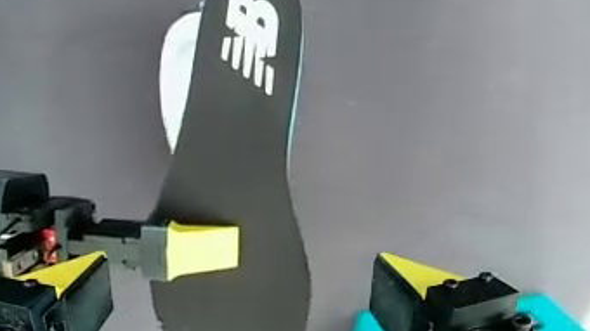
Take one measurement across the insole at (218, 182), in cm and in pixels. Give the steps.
Physical size ≈ 6.1 cm
Endpoints: (163, 182), (288, 182)
Apparent size = 288 - 163 = 125 px
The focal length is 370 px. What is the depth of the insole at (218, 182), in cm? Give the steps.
Distance = focal length * physical size / apparent size = 370 * 6.1 / 125 = 18.1 cm
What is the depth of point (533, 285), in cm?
42.5
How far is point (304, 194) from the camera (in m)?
0.42
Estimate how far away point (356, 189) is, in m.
0.41
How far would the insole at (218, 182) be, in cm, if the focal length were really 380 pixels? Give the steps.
Distance = focal length * physical size / apparent size = 380 * 6.1 / 125 = 18.5 cm
